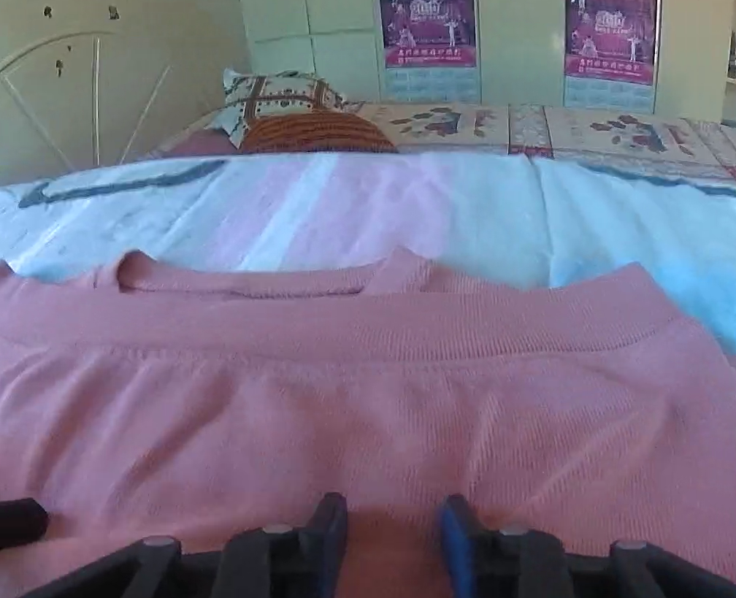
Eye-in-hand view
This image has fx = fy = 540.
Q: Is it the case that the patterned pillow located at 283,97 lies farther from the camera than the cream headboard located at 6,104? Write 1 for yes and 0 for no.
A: 1
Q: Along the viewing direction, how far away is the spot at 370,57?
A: 2.16 metres.
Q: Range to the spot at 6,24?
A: 0.95 metres.
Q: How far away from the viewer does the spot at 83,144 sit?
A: 1.28 metres.
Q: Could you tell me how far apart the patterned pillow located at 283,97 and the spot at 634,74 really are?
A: 1.45 metres.
